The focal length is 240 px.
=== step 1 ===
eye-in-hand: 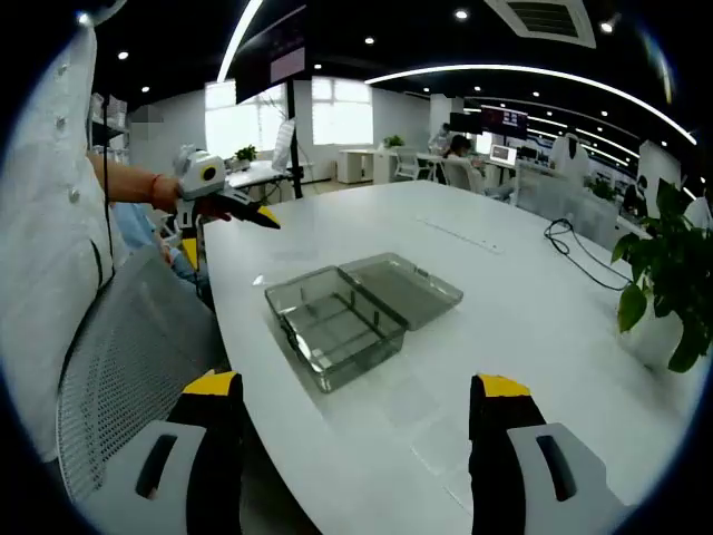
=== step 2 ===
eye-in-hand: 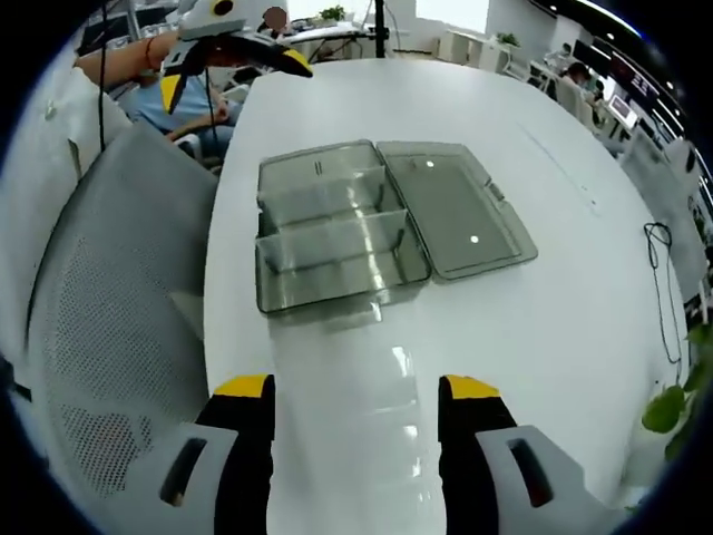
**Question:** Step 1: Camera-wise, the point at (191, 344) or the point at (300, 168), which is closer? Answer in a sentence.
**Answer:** Between the point at (191, 344) and the point at (300, 168), the lens is nearest to the point at (191, 344).

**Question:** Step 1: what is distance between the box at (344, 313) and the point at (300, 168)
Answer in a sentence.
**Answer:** Measured point to point, the box at (344, 313) and the point at (300, 168) are 942 mm apart.

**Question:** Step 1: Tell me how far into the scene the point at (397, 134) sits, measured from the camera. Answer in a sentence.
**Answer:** The range from the camera to the point at (397, 134) is 5518 mm.

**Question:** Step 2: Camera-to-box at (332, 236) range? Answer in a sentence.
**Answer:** The depth of the box at (332, 236) is 174 mm.

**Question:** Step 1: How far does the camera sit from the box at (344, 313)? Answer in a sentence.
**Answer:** The z-distance from the camera to the box at (344, 313) is 331 mm.

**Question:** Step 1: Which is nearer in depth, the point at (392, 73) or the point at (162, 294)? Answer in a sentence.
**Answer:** Measured from the camera, the closer of the point at (392, 73) and the point at (162, 294) is the point at (162, 294).

